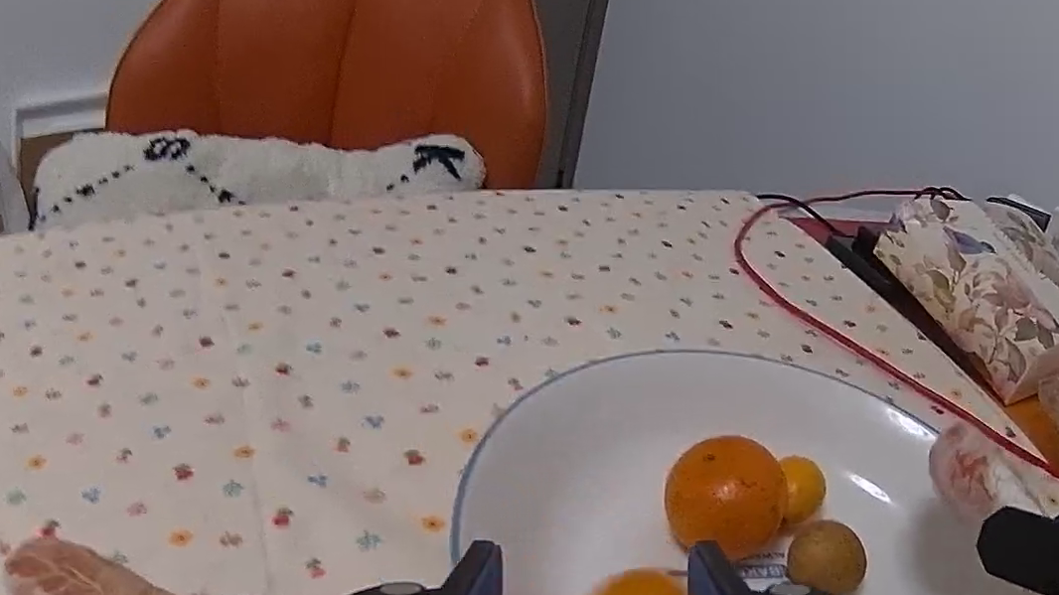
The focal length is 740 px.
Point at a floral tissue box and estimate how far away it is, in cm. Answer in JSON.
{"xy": [1030, 331], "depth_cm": 37.3}
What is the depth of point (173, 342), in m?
0.300
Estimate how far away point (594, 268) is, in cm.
42.5
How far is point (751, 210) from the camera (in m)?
0.560
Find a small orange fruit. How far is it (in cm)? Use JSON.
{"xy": [726, 483], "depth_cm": 23.4}
